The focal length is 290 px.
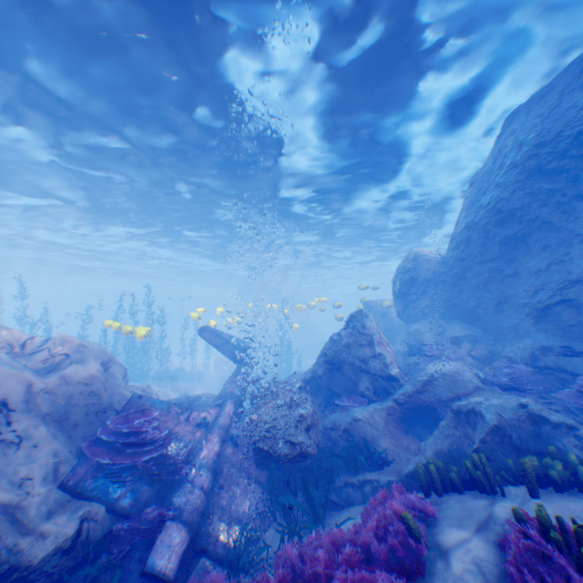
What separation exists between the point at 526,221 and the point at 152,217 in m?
22.5

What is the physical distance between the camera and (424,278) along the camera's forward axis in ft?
46.0

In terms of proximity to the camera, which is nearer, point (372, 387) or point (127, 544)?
point (127, 544)

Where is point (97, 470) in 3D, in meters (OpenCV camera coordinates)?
(-4.19, 3.88, 6.31)

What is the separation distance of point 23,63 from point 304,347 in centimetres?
3910

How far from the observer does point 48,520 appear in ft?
17.5

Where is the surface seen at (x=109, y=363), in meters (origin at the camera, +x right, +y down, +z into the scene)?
(-6.18, 2.43, 9.91)

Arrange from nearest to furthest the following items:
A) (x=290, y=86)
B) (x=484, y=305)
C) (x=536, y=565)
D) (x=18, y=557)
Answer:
(x=536, y=565) < (x=18, y=557) < (x=290, y=86) < (x=484, y=305)

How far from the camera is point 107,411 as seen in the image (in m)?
8.16

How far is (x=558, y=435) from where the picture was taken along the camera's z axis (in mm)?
6207

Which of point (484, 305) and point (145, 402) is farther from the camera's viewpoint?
point (484, 305)

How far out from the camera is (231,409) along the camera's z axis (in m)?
8.95

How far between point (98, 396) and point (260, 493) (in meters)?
5.13

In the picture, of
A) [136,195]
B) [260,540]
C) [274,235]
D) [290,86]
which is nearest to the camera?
[260,540]

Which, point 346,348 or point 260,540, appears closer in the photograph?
point 260,540

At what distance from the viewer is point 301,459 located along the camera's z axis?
7207 millimetres

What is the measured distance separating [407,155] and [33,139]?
17.3m

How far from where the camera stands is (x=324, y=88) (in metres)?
10.2

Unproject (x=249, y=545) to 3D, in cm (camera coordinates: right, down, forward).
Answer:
(-89, 532, 612)

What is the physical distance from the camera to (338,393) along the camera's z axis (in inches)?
438

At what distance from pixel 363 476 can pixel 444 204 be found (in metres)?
18.2

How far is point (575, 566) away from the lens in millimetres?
3307

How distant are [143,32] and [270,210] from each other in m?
12.9
